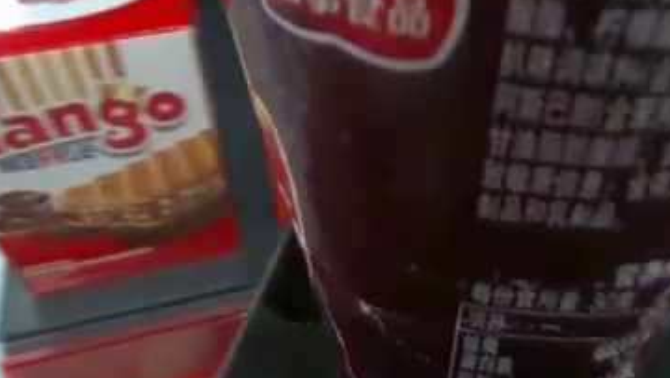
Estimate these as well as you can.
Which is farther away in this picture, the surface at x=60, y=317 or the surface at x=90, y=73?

surface at x=60, y=317

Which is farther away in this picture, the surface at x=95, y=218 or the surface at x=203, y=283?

surface at x=203, y=283

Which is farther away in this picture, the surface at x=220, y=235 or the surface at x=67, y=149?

surface at x=220, y=235

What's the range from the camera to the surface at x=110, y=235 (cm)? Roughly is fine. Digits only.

25

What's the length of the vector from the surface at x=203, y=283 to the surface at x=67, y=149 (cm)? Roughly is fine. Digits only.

10

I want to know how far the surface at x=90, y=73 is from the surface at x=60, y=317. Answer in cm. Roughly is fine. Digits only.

13

